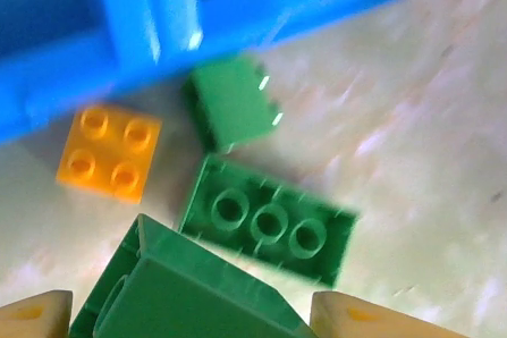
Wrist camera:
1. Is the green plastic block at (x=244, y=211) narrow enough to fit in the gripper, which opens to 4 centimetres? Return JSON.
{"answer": true}
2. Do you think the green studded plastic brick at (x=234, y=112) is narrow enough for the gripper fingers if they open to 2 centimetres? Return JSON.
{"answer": false}
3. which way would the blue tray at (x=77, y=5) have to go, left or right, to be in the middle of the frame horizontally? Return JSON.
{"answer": "right"}
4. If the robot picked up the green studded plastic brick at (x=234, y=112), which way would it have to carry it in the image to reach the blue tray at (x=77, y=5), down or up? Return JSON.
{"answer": "up"}
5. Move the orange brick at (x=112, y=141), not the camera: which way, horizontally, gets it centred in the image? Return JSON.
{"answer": "right"}
